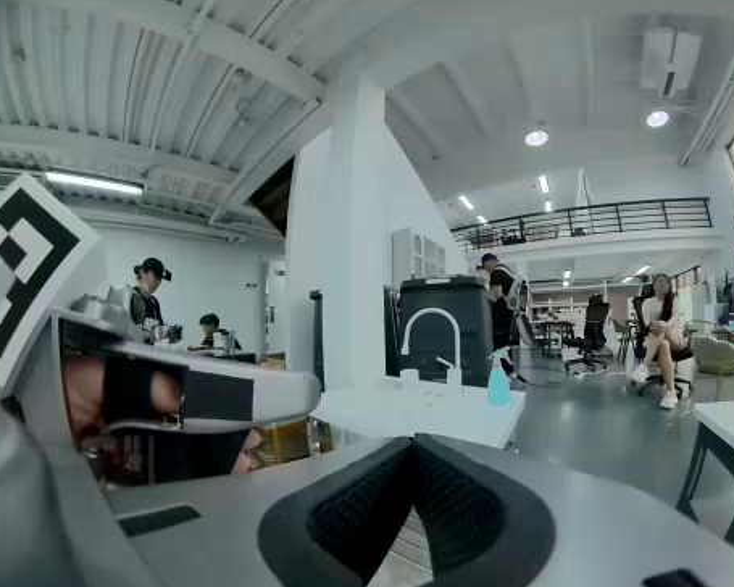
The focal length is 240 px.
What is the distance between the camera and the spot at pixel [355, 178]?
1.19 m.
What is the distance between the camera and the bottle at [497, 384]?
0.72 m.
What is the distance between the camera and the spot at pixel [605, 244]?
3.78 m.
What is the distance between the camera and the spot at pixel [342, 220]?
1.19 m.
